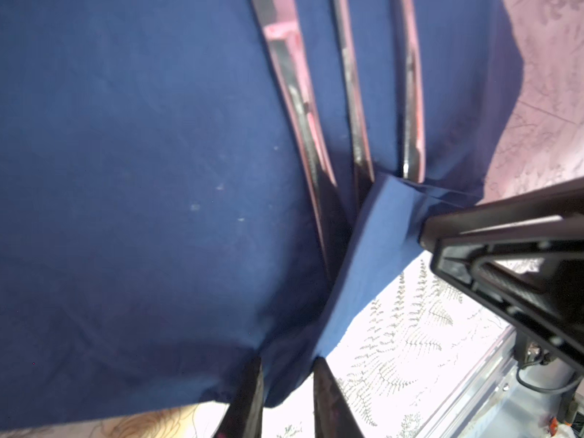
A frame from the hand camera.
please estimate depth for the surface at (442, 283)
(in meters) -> Roughly 0.162 m from the viewpoint.
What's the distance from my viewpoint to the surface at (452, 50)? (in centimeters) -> The surface at (452, 50) sits about 11.1 cm away.
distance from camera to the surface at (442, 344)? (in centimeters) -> Roughly 18.3 cm from the viewpoint.
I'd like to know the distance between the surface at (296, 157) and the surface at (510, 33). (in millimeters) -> 142 mm or so.
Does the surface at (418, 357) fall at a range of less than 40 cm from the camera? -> Yes
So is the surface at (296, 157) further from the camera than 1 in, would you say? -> Yes
